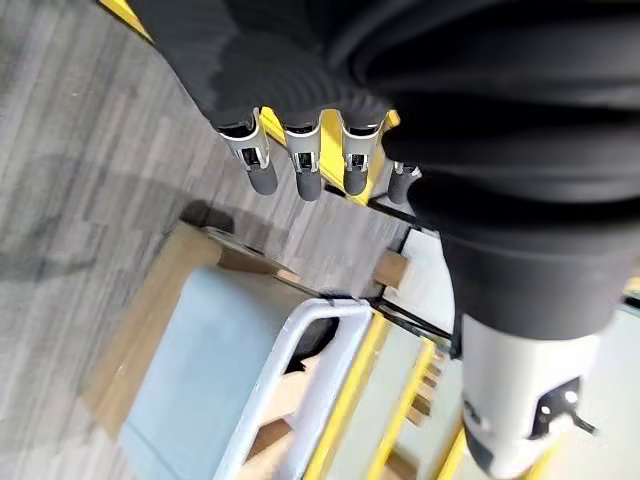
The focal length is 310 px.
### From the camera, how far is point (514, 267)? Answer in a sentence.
Along the camera's viewing axis, point (514, 267) is 0.063 m out.

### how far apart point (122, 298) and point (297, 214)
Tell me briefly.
Straight-line distance, point (122, 298) to point (297, 214): 0.587 m.

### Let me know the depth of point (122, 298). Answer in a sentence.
Seen from the camera, point (122, 298) lies at a depth of 0.739 m.

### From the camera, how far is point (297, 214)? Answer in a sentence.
The photo places point (297, 214) at a depth of 1.117 m.

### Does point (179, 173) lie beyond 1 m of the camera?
No

